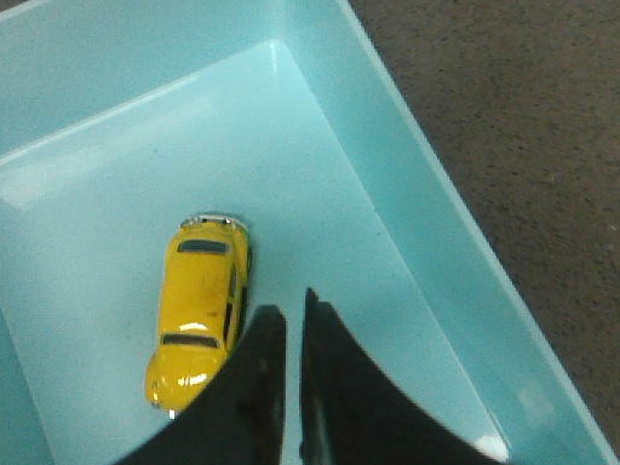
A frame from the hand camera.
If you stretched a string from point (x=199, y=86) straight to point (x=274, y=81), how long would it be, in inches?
1.8 inches
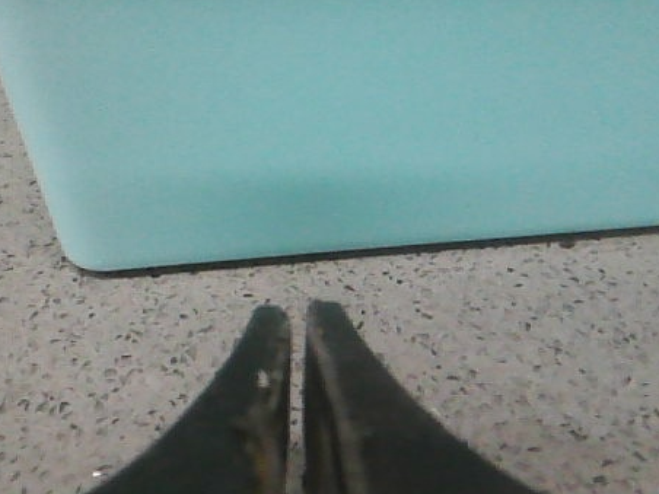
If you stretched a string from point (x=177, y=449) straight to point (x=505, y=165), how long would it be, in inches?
5.4 inches
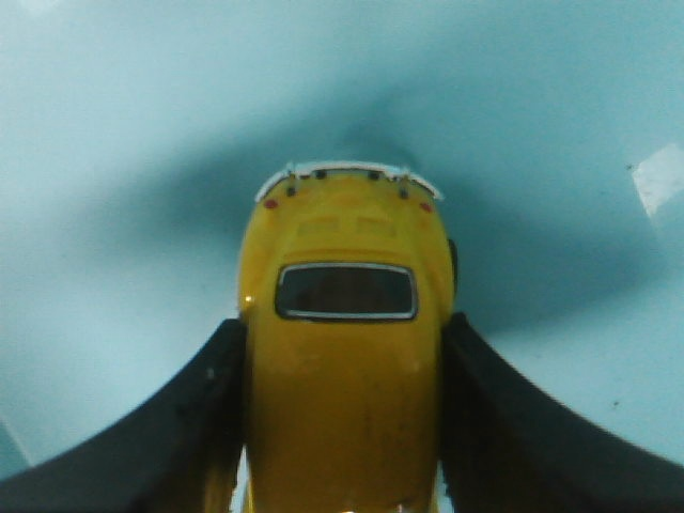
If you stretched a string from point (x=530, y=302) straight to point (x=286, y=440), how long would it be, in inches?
2.9 inches
